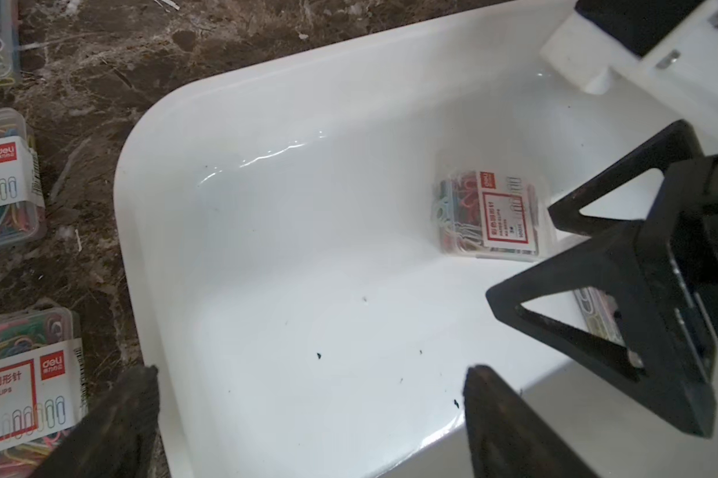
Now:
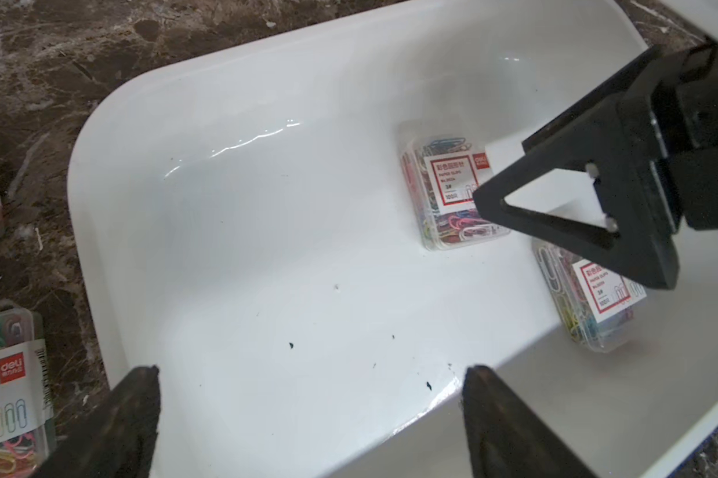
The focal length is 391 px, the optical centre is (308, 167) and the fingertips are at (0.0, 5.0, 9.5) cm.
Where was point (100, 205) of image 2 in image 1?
[143, 211]
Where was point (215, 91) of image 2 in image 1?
[250, 104]
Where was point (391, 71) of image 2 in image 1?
[421, 85]
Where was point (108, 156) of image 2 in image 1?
[149, 164]
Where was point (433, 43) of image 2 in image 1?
[463, 59]
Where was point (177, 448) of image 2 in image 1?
[208, 453]
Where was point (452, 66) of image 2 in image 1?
[482, 82]
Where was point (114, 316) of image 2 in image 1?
[155, 319]
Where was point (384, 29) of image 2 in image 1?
[413, 45]
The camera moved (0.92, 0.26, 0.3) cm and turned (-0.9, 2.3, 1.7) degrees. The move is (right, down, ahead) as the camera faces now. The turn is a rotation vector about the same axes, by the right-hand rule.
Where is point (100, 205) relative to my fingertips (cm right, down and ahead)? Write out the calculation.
Same point in image 1: (143, 211)
Lens distortion: small
Corrected for the turn = (143, 211) rotated by (0.9, -2.3, -1.7) degrees = (126, 211)
Shift in x = 126 − 100 = 26 px
Pixels from centre = 126 − 308 = -182 px
Depth = (focal length × move right − pixels from centre × move ahead) / shift = (391 × 0.92 − (-182) × 0.3) / 26 = (359.72 − (-54.6)) / 26 = 414.32 / 26 = 15.9 cm
Right of the camera = (x − centre x) × depth / focal length = (100 − 308) × 15.9 / 391 = -8.5 cm
Down from the camera = (y − centre y) × depth / focal length = (205 − 167) × 15.9 / 391 = 1.5 cm
Offset = (right, down, depth) − fingertips = (-8.5, 1.5, 15.9) − (0.0, 5.0, 9.5) = (-8.5, -3.5, 6.4) cm
Would closing now pinch that exact spot? no
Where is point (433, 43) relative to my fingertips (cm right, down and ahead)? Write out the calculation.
Same point in image 1: (463, 59)
Lens distortion: small
Corrected for the turn = (463, 59) rotated by (0.9, -2.3, -1.7) degrees = (442, 50)
Shift in x = 442 − 433 = 9 px, too small to triangulate
Depth ≈ 26.8 cm
Right of the camera ≈ 8.6 cm
Down from the camera ≈ -8.0 cm
Offset = (right, down, depth) − fingertips = (8.6, -8.0, 26.8) − (0.0, 5.0, 9.5) = (8.6, -13.0, 17.3) cm
Would closing now pinch that exact spot? no
